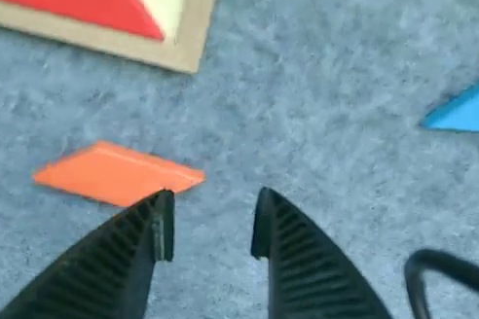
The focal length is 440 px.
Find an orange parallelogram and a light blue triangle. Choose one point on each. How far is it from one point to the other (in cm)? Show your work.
Orange parallelogram: at (109, 173), depth ~ 18.7 cm
Light blue triangle: at (475, 111), depth ~ 17.4 cm
Difference across the image ~ 15.0 cm
Depth difference = 18.7 - 17.4 = 1.3 cm
Straight-line distance = sqrt(difference across the image**2 + depth difference**2) = sqrt(15.0**2 + 1.3**2) = 15.1 cm
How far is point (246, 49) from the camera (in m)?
0.18
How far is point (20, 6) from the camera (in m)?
0.16
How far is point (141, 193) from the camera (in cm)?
19.1
